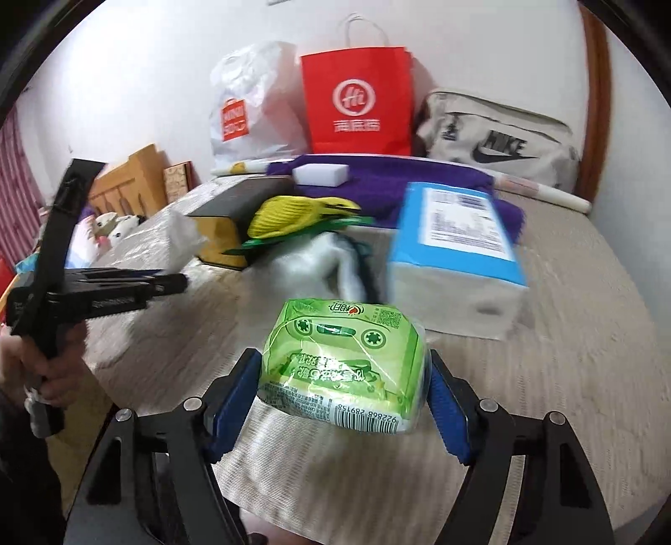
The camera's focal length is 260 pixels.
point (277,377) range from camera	10.1 centimetres
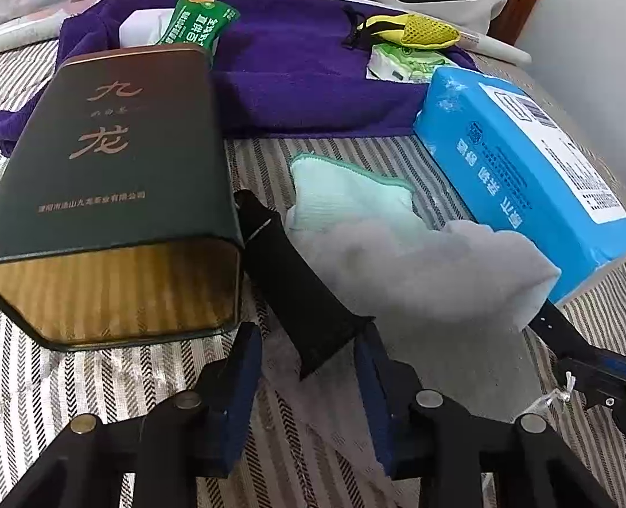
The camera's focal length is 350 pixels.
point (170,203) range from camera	8.2 centimetres
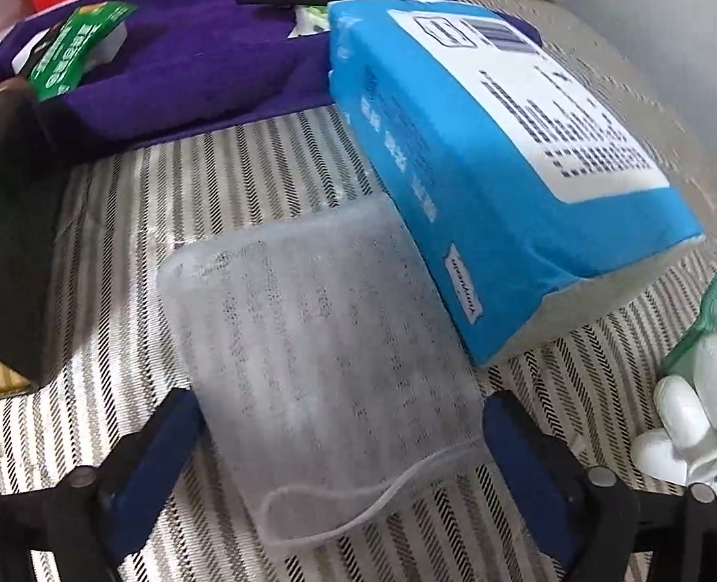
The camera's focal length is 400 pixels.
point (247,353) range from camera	12.5 centimetres
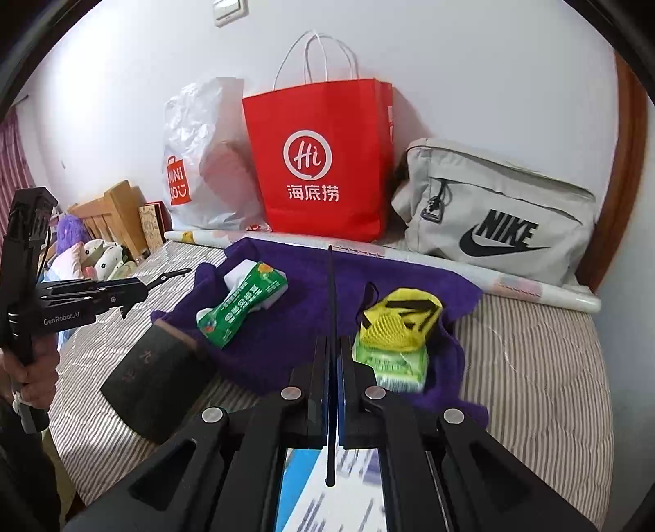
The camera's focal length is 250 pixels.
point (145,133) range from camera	54.2 centimetres
